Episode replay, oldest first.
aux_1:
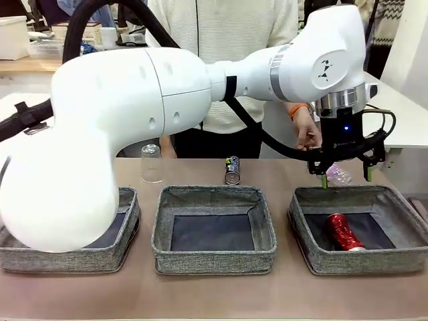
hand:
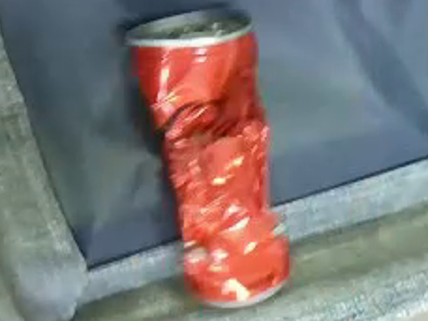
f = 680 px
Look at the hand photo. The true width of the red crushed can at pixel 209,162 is 4.2 cm.
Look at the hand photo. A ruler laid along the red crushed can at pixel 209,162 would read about 12.8 cm.
